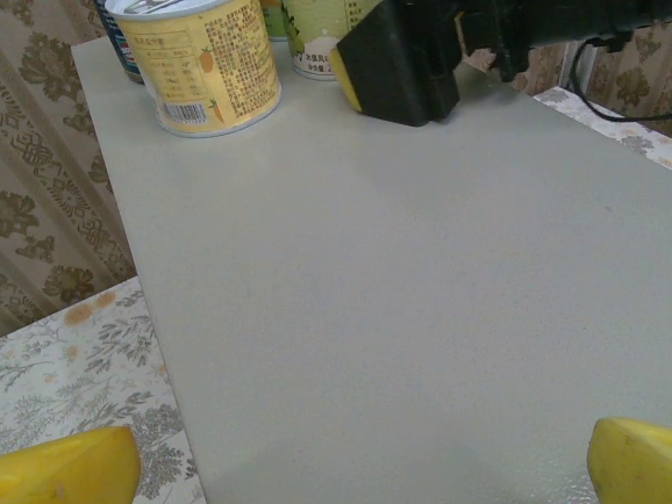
If the camera wanted to lean toward the yellow can near (201, 51), which way would it lean, right or left?
left

Which side of the yellow can near (201, 51) needs a block so the greenish label near (317, 23) can't slide sideways into it, right or left, from the camera's view?
right

